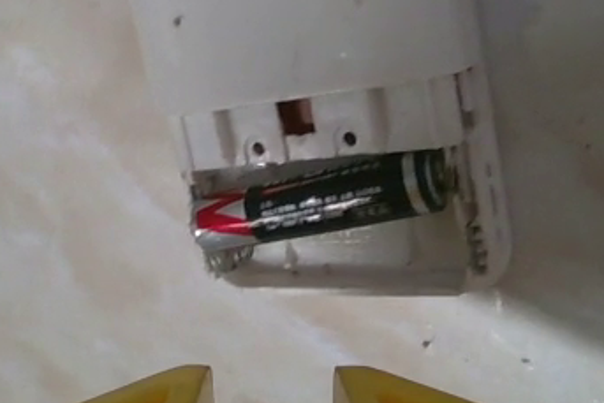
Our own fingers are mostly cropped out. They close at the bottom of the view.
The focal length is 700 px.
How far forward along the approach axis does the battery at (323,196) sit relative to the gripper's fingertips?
2.4 centimeters

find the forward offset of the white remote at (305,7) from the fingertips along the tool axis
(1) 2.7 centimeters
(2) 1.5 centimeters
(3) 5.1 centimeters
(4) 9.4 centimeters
1

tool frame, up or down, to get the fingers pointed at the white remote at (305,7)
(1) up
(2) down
1

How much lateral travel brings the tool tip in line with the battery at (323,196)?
Right 0.8 centimeters

